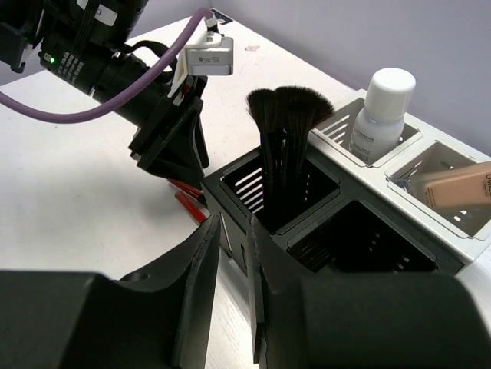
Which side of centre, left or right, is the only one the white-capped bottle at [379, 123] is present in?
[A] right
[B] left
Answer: A
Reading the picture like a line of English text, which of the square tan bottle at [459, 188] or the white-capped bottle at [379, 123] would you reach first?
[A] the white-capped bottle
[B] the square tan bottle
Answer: A
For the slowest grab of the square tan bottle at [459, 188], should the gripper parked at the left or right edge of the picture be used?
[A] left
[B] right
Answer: A
